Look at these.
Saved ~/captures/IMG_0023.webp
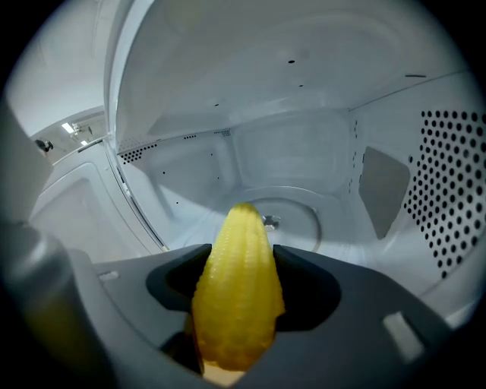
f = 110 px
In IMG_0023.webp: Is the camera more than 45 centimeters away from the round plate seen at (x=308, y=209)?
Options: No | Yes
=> No
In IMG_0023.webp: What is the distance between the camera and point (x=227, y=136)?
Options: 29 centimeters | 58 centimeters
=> 29 centimeters
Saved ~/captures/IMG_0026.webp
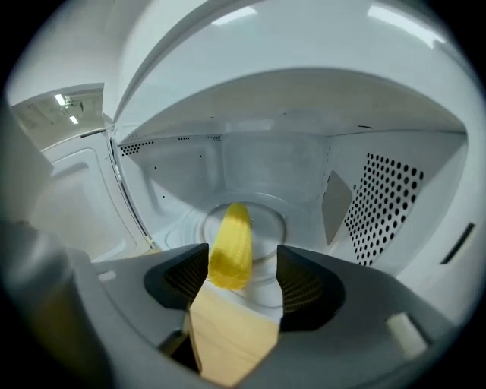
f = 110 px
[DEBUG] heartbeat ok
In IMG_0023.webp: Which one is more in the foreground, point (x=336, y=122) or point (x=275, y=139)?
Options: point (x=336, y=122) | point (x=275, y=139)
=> point (x=336, y=122)
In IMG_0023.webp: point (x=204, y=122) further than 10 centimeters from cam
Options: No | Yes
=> Yes
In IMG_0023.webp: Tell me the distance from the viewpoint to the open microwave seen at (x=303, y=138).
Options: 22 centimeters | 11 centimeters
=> 22 centimeters
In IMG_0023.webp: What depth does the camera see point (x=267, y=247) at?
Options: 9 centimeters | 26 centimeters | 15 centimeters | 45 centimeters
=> 9 centimeters
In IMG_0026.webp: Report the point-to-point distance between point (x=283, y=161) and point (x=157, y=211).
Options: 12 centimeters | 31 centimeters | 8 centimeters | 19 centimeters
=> 31 centimeters
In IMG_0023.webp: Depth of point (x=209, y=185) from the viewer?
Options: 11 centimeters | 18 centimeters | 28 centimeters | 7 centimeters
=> 28 centimeters
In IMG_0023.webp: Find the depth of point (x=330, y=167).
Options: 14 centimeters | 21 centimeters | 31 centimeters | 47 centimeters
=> 21 centimeters
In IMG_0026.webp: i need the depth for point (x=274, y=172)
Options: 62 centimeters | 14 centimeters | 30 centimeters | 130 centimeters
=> 30 centimeters
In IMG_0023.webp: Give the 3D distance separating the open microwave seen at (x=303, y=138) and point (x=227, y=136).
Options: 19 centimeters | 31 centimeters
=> 19 centimeters
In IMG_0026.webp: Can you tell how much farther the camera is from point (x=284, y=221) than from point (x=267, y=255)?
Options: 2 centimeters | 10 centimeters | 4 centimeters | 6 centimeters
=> 6 centimeters
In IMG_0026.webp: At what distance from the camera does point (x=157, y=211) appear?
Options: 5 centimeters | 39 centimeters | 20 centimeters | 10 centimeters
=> 20 centimeters
